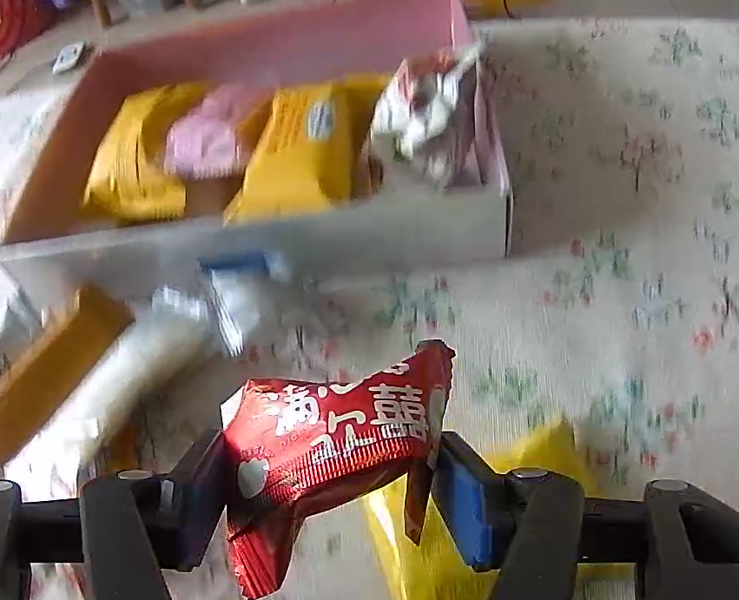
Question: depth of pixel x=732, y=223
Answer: About 29 centimetres.

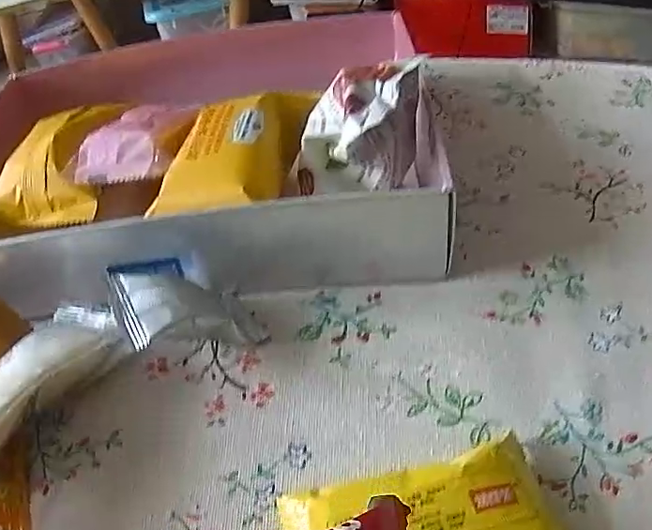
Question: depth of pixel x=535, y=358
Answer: About 26 centimetres.

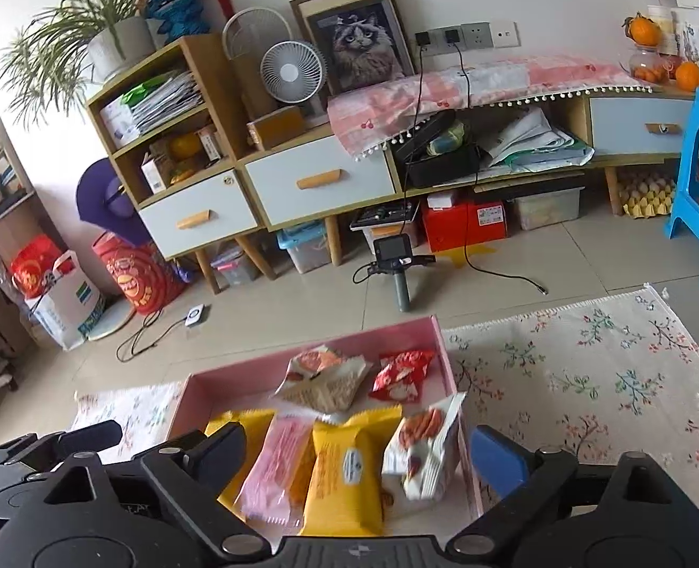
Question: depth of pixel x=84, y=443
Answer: About 19 centimetres.

